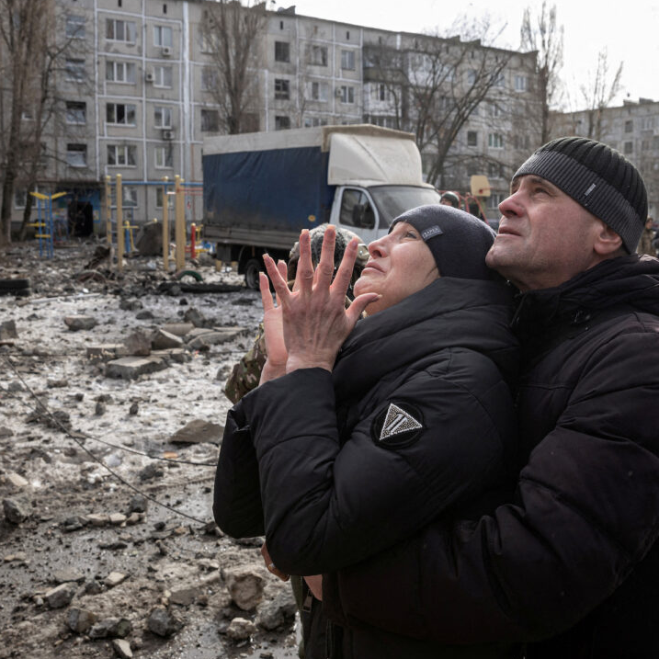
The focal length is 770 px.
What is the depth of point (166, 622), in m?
3.539
